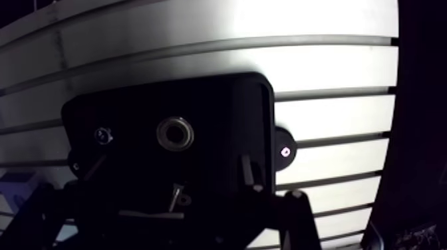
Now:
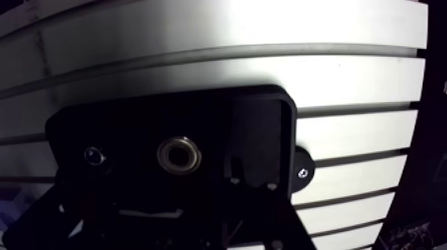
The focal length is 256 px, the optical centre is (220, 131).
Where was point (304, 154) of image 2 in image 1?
[286, 134]
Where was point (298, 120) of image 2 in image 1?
[277, 103]
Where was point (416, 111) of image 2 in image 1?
[394, 96]
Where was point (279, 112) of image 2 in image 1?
[260, 95]
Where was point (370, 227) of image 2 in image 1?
[360, 212]
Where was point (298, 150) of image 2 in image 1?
[279, 130]
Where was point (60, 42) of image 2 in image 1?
[77, 39]
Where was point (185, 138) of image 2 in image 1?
[180, 118]
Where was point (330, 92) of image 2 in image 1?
[308, 78]
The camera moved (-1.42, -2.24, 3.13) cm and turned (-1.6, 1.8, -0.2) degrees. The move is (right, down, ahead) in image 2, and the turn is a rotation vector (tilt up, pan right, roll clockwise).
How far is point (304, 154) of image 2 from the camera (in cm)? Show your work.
Match in image 1: (286, 134)
Lens distortion: small
Corrected for the turn = (286, 134) rotated by (1.6, -1.8, 0.2) degrees = (277, 127)
Disparity in x = 277 - 304 = -27 px
Pixels from centre = 277 - 220 = 57 px
Depth = (focal length * move right - pixels from centre * move ahead) / disparity = (256 * (-1.42) - 57 * 3.13) / (-27) = (-363.52 - 178.41) / (-27) = -541.93 / (-27) = 20.1 cm
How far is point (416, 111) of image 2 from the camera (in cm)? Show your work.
Match in image 1: (394, 96)
Lens distortion: too large to triangulate
Depth ~ 19.1 cm
